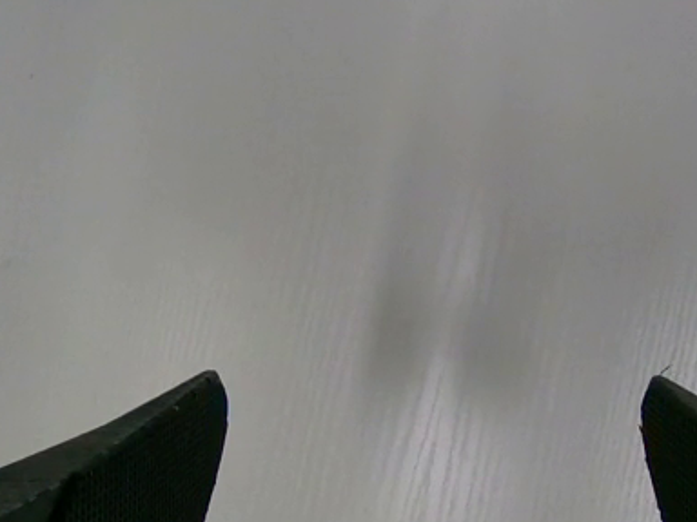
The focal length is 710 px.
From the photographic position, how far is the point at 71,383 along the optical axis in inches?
12.77

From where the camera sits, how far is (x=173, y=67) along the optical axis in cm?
31.4

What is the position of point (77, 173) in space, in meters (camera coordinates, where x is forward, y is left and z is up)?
(0.324, 0.115, 0.037)

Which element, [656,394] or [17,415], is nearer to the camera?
[656,394]

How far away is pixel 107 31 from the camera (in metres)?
0.321

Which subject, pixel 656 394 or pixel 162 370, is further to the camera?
pixel 162 370

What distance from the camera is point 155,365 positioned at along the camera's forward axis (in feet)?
1.033

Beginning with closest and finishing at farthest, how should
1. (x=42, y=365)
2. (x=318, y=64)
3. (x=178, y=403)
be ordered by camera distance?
(x=178, y=403) → (x=318, y=64) → (x=42, y=365)

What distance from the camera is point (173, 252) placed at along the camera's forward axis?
313mm

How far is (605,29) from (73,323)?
0.832 ft

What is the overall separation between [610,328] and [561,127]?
82mm

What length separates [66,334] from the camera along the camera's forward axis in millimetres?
325

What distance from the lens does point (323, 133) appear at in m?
0.298

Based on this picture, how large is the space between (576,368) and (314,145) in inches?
5.49

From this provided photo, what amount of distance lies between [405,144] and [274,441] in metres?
0.135

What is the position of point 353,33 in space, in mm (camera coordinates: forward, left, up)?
(295, -3, 92)

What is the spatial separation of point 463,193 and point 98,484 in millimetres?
211

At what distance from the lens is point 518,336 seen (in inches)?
10.94

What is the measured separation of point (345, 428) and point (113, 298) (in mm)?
115

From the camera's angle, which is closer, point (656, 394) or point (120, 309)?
point (656, 394)

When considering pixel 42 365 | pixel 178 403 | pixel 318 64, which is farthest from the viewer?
pixel 42 365

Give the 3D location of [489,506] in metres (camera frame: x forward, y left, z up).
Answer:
(0.280, -0.057, -0.100)

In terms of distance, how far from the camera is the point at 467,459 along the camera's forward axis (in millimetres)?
282
